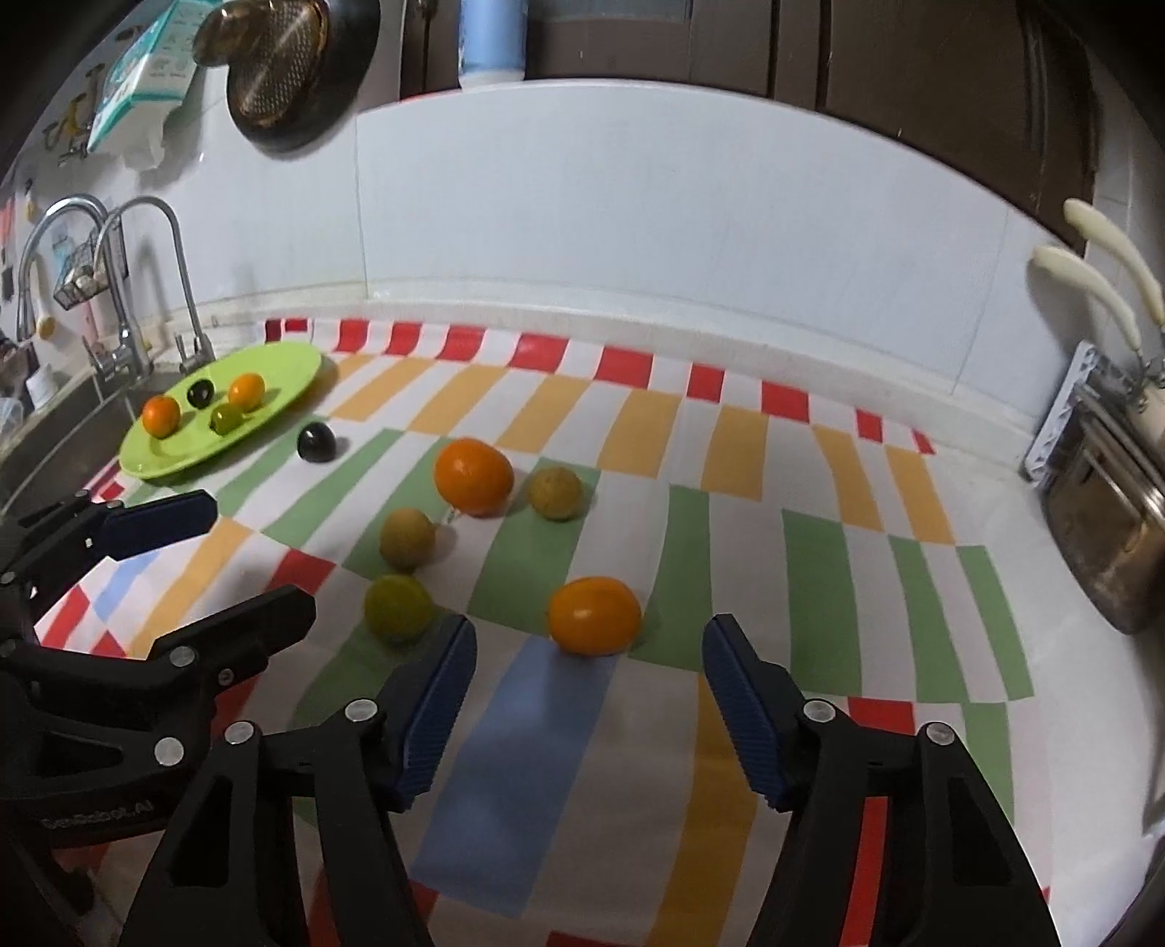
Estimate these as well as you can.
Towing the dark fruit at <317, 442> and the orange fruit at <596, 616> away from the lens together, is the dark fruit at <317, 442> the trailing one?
no

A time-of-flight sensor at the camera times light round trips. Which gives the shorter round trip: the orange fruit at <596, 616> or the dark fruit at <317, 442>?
the orange fruit

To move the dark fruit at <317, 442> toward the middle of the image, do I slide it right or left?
right

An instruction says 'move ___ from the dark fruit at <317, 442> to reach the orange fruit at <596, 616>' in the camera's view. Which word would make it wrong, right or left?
left

